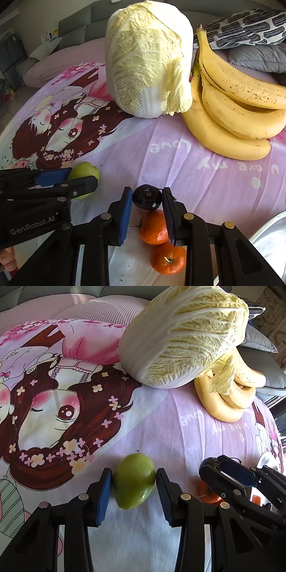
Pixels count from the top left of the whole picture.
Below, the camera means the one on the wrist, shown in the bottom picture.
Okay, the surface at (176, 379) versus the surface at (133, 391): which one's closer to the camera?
the surface at (176, 379)
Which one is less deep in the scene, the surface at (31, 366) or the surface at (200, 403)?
the surface at (31, 366)
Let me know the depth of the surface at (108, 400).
0.158 m
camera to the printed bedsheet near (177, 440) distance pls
0.165 m
